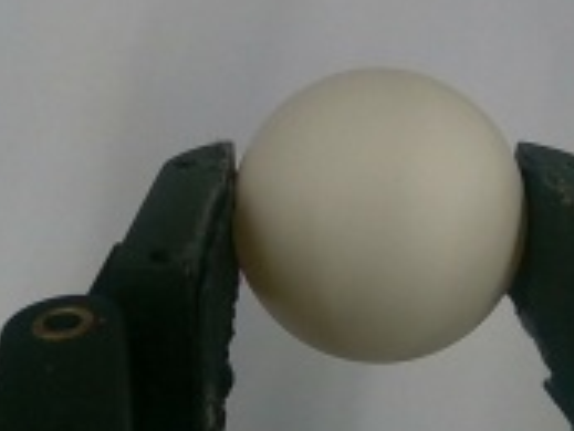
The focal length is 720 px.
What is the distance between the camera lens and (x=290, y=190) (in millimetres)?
81

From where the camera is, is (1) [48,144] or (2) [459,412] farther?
(1) [48,144]

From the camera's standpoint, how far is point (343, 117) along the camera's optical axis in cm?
8.2

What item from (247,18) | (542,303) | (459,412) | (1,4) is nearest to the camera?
(542,303)

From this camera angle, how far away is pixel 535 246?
0.084m

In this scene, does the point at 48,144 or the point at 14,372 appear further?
the point at 48,144

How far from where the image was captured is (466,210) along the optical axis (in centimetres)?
7.9

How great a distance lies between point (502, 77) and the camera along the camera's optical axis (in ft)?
0.766

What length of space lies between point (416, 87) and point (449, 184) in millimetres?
14

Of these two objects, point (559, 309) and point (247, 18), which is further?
point (247, 18)

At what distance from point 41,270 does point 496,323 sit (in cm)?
15.3

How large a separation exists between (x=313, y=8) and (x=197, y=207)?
18.9 centimetres

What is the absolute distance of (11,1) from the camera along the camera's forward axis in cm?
28.1

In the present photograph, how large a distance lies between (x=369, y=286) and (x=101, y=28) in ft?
0.725

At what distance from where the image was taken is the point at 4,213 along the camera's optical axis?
26.2 centimetres

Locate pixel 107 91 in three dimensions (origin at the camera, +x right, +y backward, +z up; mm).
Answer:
(-65, -263, 46)

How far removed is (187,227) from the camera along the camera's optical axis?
76mm

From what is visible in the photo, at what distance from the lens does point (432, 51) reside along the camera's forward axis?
24.0 centimetres

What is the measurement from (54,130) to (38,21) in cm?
4.7

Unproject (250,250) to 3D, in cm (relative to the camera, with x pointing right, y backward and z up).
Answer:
(-0.4, -8.7, -0.4)

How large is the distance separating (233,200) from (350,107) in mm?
19

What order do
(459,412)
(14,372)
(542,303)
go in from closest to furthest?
(14,372), (542,303), (459,412)

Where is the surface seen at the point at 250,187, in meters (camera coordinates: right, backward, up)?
(-0.004, -0.086, 0.003)
